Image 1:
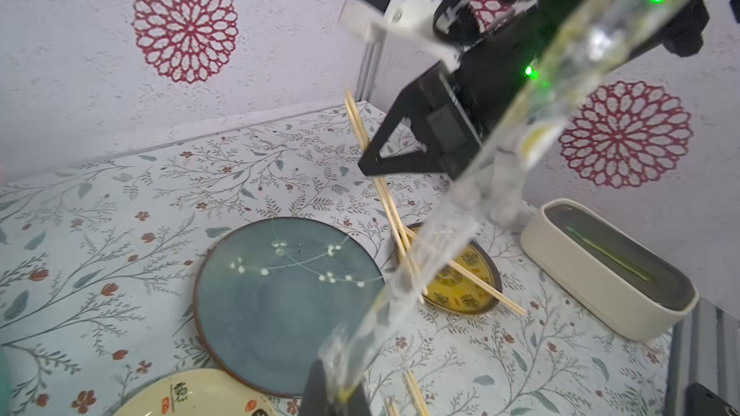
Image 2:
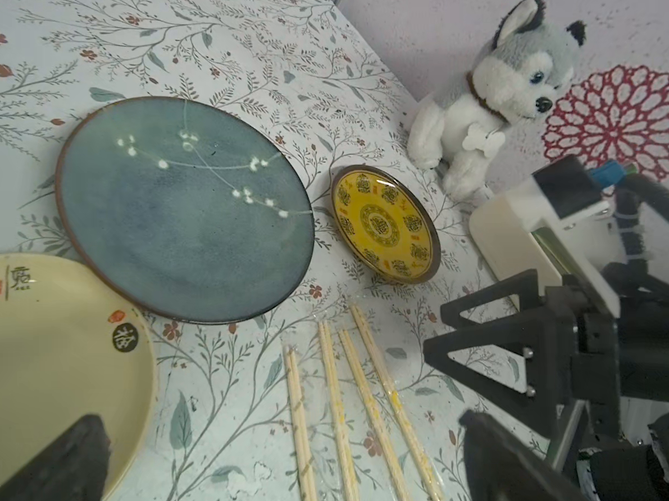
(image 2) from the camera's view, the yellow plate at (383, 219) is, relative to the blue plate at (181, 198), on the right.
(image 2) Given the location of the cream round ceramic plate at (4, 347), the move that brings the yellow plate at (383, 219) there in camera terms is 26.8 centimetres left, 6.7 centimetres down and 24.1 centimetres back.
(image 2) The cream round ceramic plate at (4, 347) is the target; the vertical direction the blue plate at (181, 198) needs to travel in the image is down.
